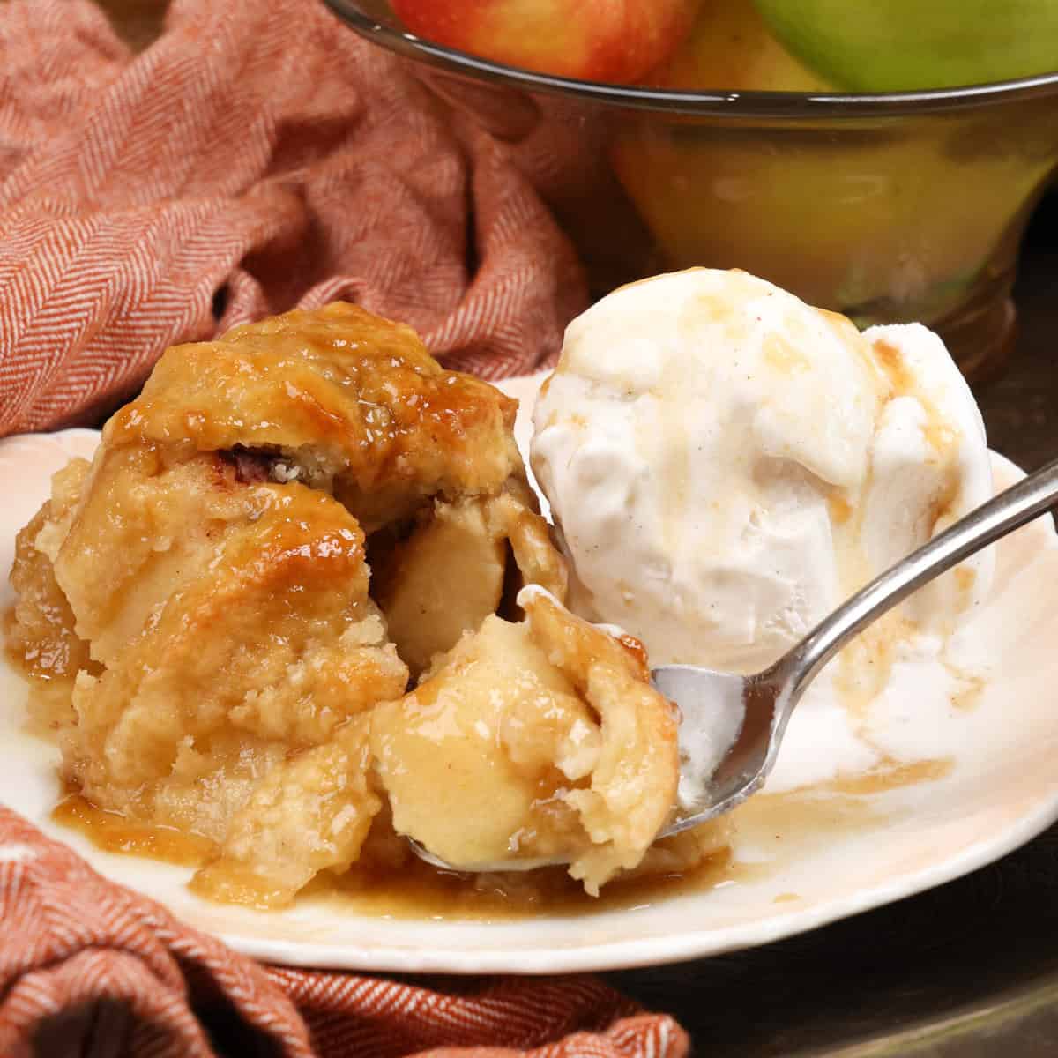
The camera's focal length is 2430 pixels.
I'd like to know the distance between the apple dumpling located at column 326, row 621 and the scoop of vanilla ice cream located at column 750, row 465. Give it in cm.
7

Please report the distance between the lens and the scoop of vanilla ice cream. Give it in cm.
37

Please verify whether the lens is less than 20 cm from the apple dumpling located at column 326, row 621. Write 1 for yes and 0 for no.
0

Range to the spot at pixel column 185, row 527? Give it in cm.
35

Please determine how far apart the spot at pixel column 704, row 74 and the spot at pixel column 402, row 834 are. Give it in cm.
22

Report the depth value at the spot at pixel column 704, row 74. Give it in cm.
49

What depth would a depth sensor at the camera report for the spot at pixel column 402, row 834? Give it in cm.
33

